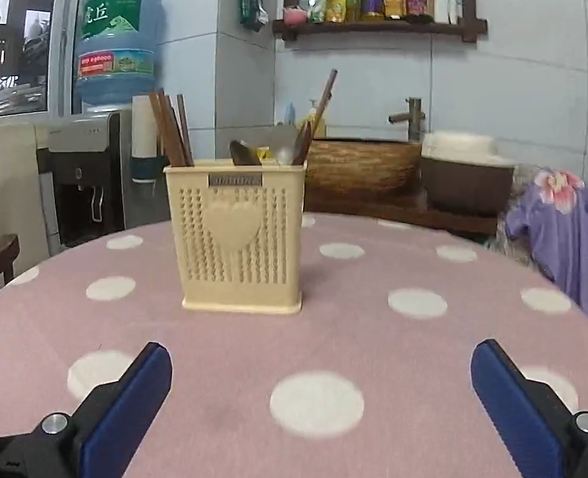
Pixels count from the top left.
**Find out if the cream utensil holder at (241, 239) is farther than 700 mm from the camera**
no

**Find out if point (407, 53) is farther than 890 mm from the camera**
yes

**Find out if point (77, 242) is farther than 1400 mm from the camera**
no

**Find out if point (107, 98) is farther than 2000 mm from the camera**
no

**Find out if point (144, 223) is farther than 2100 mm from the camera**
no

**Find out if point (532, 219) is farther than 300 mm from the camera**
yes

